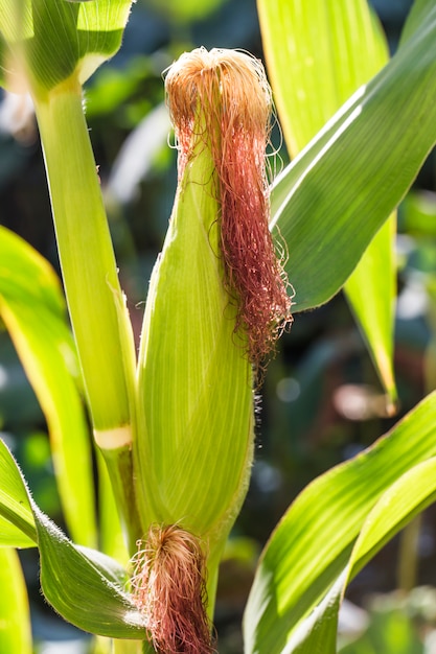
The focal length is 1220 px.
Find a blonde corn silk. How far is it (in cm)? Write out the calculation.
Location: (241, 180)
Edges: (209, 51), (266, 355)
Size in the image = sqrt((266 - 209)**2 + (355 - 51)**2) = 309 px
Physical size ~ 14.9 cm
Depth = focal length * physical size / size in the image = 1220 * 14.9 / 309 = 58.8 cm
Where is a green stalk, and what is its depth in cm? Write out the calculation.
Location: (92, 284)
Edges: (59, 88), (130, 547)
Size in the image = sqrt((130 - 59)**2 + (547 - 88)**2) = 464 px
Physical size ~ 22.7 cm
Depth = focal length * physical size / size in the image = 1220 * 22.7 / 464 = 59.7 cm
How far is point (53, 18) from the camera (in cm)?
57.7
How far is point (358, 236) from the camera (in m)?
0.655
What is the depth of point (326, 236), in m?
0.659
